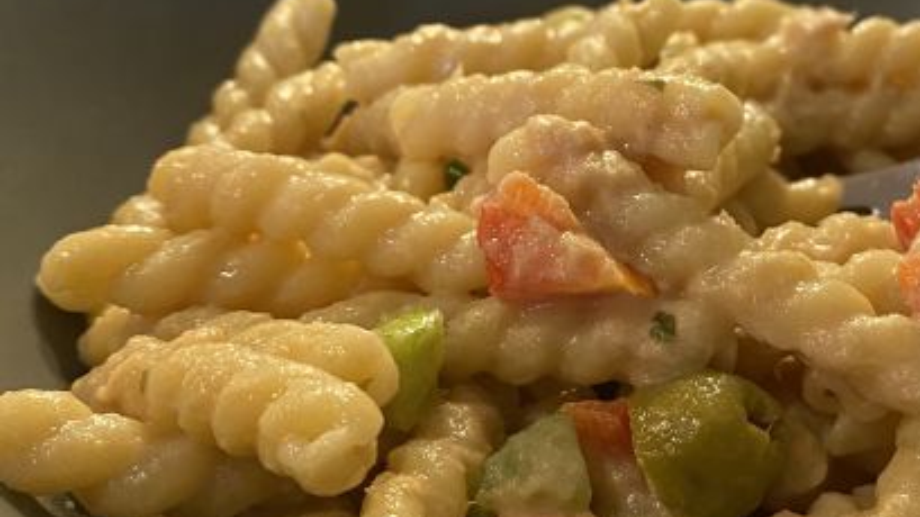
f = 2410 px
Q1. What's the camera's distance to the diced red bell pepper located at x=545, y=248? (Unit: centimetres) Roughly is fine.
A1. Approx. 31 centimetres

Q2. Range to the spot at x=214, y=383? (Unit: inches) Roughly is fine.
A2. Approx. 12 inches

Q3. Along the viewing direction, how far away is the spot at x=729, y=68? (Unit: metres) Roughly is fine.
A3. Approx. 0.37 metres

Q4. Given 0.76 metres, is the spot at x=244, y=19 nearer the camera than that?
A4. Yes

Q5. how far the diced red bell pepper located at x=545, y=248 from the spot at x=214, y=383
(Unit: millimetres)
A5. Approx. 46 millimetres

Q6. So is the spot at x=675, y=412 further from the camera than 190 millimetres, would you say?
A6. Yes

